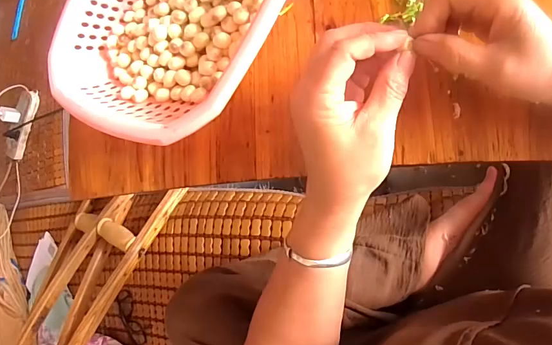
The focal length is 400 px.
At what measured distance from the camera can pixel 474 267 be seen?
447 millimetres

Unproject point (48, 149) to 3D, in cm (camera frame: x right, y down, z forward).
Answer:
(-59.0, -7.9, 90.4)

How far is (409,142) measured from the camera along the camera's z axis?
312 millimetres

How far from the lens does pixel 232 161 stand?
1.207 ft

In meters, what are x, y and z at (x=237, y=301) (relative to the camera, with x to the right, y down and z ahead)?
(-0.049, 0.154, 0.460)

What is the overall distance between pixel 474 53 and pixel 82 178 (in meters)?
0.442

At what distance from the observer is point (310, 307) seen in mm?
345

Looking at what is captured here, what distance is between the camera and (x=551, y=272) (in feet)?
1.215

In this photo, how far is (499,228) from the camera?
1.461 feet

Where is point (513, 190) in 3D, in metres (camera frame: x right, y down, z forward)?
(0.311, 0.015, 0.454)

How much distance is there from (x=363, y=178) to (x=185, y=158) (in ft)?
0.638

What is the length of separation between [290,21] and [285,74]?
5.4 cm

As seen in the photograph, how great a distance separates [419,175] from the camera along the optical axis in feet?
3.009

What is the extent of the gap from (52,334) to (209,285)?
0.594 m

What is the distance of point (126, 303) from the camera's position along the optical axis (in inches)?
28.72

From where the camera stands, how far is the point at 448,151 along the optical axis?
298 mm

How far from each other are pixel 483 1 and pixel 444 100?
107 millimetres
